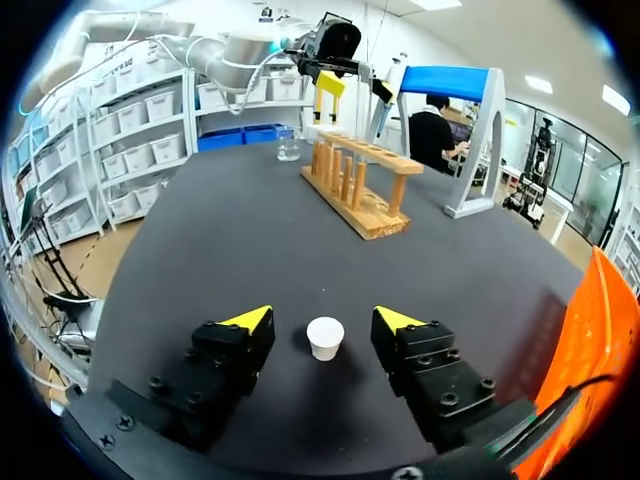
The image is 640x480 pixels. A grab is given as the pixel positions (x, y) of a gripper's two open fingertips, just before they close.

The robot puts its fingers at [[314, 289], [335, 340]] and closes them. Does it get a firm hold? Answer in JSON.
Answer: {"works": false, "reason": "finger_hits_object"}

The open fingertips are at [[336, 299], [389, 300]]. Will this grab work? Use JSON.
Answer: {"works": false, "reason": "misses"}

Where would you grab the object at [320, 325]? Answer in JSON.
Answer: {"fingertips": [[292, 342], [355, 347]]}

